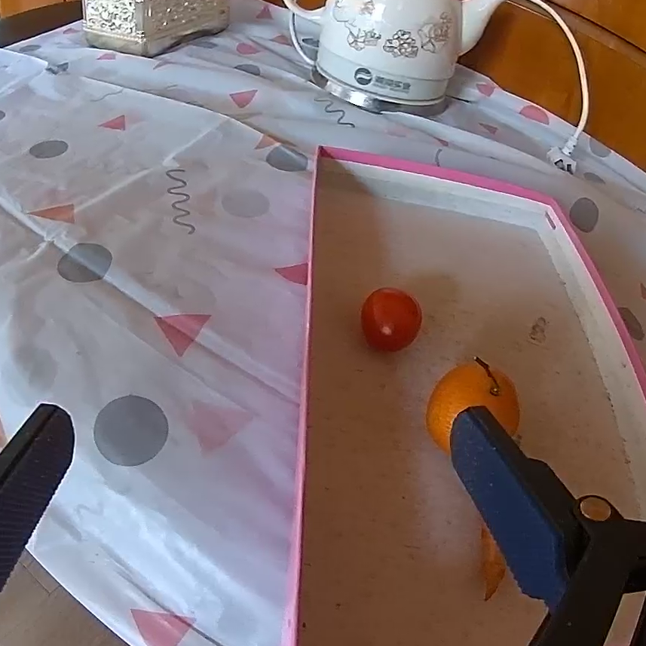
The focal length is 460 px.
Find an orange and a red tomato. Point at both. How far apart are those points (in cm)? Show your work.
Orange: at (472, 385), depth ≈ 16.5 cm
Red tomato: at (392, 317), depth ≈ 20.3 cm
Difference across the image ≈ 3.4 cm
Depth difference = 20.3 - 16.5 = 3.8 cm
Distance = √(difference across the image² + depth difference²) = √(3.4² + 3.8²) = 5.1 cm
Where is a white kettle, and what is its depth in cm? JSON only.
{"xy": [396, 28], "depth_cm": 37.5}
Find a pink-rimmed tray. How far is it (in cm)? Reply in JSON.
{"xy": [392, 623], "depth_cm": 12.4}
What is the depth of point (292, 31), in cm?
48.9
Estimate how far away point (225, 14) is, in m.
0.555
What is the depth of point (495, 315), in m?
0.241
